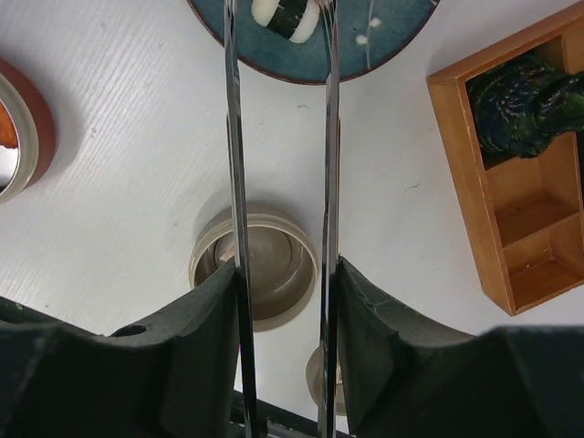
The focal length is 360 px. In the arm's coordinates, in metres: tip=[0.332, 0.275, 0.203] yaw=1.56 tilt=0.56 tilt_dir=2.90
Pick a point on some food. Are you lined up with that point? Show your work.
Food: pixel (293, 18)
Where the gripper would land: (259, 168)
Error right in the picture ~ 0.025 m
Error up in the picture ~ 0.115 m
Picture right, in the arm's axes = (cos(yaw), sin(yaw)) = (cos(1.56), sin(1.56)) = (0.011, 1.000)
Picture up, in the arm's axes = (-sin(yaw), cos(yaw)) = (-1.000, 0.011)
Move = error right * picture right + error up * picture up = 0.025 * (0.011, 1.000) + 0.115 * (-1.000, 0.011) = (-0.115, 0.026) m
Target = tip + move = (0.332, 0.275) + (-0.115, 0.026) = (0.217, 0.301) m
Distance to move = sqrt((-0.115)**2 + 0.026**2) = 0.118 m
Lined up (within 0.02 m)? 0.118 >= 0.02, so no
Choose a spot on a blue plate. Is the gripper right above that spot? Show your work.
Blue plate: pixel (283, 59)
Where the gripper would land: (259, 168)
Error right in the picture ~ 0.020 m
Error up in the picture ~ 0.090 m
Picture right, in the arm's axes = (cos(yaw), sin(yaw)) = (cos(1.56), sin(1.56)) = (0.011, 1.000)
Picture up, in the arm's axes = (-sin(yaw), cos(yaw)) = (-1.000, 0.011)
Move = error right * picture right + error up * picture up = 0.020 * (0.011, 1.000) + 0.090 * (-1.000, 0.011) = (-0.090, 0.021) m
Target = tip + move = (0.332, 0.275) + (-0.090, 0.021) = (0.242, 0.296) m
Distance to move = sqrt((-0.090)**2 + 0.021**2) = 0.092 m
Lined up (within 0.02 m)? 0.092 >= 0.02, so no
